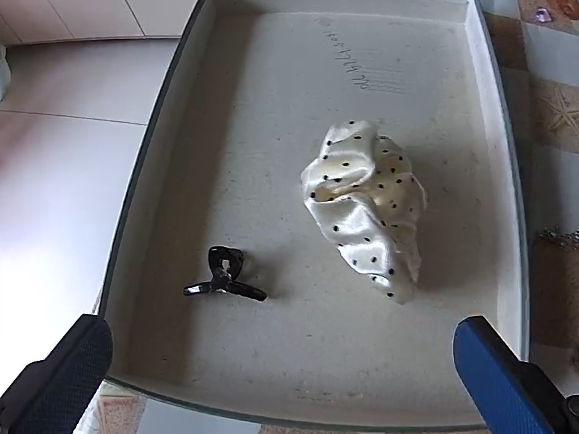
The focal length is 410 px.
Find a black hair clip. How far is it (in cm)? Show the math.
Location: (223, 260)
Opposite edges: (225, 291), (229, 247)
Size in the image = √((229 - 225)² + (291 - 247)²) = 44 px
Actual size ≈ 2.3 cm
Depth = focal length · actual size / size in the image = 410 · 2.3 / 44 = 21.4 cm
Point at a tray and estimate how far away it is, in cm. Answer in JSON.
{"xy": [278, 58], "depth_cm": 28.1}
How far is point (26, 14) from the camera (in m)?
1.03
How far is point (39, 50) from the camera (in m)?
1.24
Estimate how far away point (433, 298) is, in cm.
20.1
